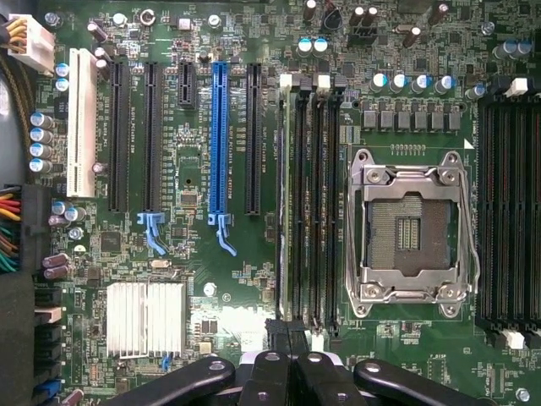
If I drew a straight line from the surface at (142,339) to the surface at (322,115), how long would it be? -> ~6.8 inches
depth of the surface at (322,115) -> ~8.0 inches
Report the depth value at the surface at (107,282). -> ~8.0 inches
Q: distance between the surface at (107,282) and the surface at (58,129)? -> ~3.9 inches
